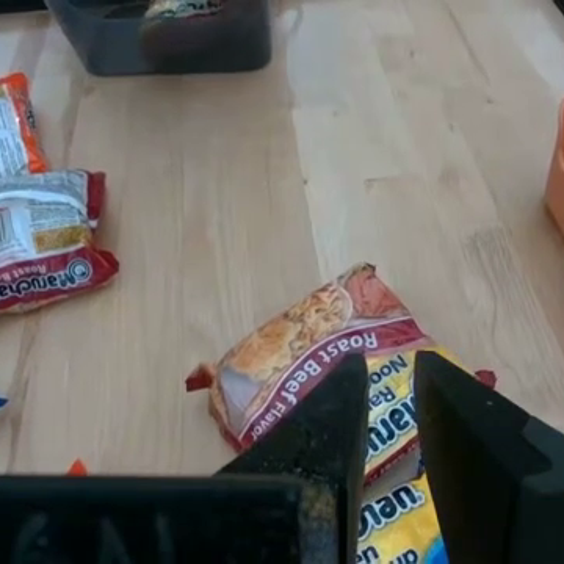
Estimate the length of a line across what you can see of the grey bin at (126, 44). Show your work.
Physical span: about 17.2 cm
Edge pixels: (68, 37), (270, 37)
Apparent span = 270 - 68 = 202 px
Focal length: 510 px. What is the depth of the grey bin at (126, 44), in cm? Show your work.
Depth = focal length * physical span / apparent span = 510 * 17.2 / 202 = 43.4 cm
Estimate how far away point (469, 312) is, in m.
0.329
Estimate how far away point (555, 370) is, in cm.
30.6
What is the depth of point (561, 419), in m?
0.290
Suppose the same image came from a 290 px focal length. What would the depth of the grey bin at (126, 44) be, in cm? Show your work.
Depth = focal length * physical span / apparent span = 290 * 17.2 / 202 = 24.7 cm
